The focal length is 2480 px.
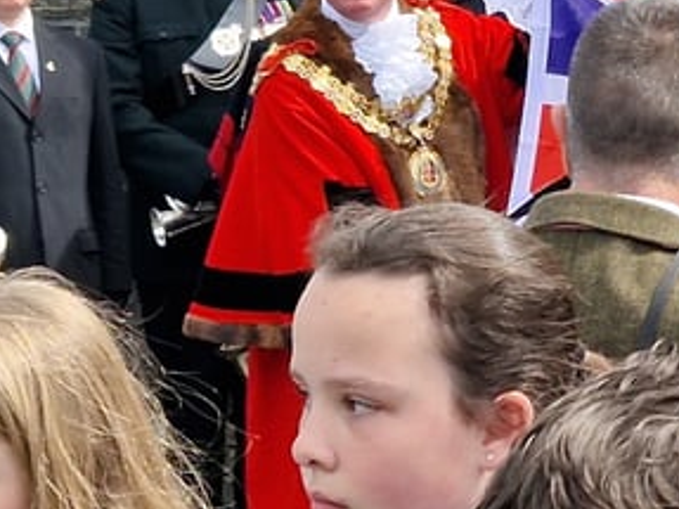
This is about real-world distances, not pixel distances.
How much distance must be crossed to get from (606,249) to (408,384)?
0.75 metres

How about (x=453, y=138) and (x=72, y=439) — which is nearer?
(x=72, y=439)

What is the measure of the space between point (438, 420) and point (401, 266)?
17 centimetres

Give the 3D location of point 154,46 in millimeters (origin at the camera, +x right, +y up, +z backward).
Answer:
(-479, 541, -6458)

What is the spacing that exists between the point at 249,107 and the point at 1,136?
98 cm

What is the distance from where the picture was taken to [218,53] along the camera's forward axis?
20.8ft

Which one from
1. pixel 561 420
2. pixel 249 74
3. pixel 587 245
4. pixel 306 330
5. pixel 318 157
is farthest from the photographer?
pixel 249 74

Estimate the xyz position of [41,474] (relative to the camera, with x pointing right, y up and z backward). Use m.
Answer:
(-0.30, -0.22, -2.56)

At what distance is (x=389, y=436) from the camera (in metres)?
2.47

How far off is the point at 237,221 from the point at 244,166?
12 centimetres

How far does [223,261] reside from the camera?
5.25 metres

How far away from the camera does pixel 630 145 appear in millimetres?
3212

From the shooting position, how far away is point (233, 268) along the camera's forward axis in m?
5.23

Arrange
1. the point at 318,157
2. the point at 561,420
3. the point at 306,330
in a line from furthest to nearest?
the point at 318,157, the point at 306,330, the point at 561,420

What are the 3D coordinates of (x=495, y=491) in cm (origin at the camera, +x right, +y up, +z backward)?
(14, -21, -217)

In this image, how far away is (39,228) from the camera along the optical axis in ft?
20.5

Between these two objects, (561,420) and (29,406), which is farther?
(29,406)

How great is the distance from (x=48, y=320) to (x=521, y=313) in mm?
513

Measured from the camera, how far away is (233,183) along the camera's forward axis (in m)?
5.28

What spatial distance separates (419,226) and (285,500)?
265 centimetres

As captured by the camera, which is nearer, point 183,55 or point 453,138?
point 453,138

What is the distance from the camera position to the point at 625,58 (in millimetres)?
3228

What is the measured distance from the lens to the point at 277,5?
6.41 m
